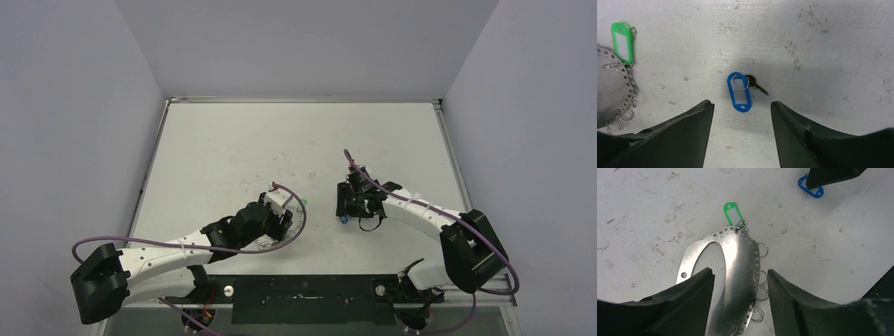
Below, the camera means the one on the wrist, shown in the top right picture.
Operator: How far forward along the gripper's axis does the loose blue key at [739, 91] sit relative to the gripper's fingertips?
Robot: 0.020 m
